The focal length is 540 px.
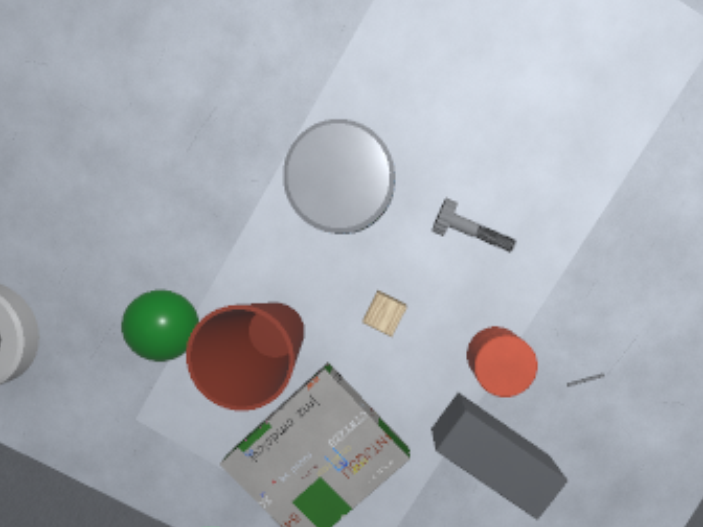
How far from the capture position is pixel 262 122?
45.3 cm

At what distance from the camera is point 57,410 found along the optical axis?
18.80 inches

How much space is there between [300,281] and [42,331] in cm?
22.5

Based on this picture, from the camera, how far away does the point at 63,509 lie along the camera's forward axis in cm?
126.6

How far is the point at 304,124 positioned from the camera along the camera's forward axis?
449 mm

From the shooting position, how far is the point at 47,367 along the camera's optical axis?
1.563 feet

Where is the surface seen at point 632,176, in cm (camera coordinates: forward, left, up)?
(43.1, -23.0, 7.0)

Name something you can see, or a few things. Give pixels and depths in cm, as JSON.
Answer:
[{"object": "cup", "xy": [245, 354], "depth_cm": 43.3}, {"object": "bolt", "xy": [469, 226], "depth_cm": 42.1}, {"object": "can", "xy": [339, 176], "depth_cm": 41.3}, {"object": "box", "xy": [316, 456], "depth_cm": 43.1}, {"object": "cylinder", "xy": [501, 362], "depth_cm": 39.7}, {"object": "block", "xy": [386, 312], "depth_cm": 42.2}]

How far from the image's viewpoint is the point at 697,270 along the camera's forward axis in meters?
0.429

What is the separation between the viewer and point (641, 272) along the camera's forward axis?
0.433 meters

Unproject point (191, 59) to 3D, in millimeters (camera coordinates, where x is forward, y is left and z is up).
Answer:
(456, 125, 161)

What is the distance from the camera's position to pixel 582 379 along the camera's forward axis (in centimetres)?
43.8
